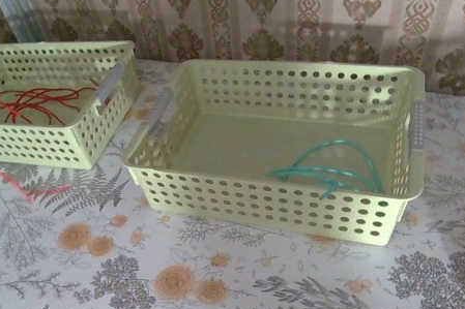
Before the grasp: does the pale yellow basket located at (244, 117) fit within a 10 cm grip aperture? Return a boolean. false
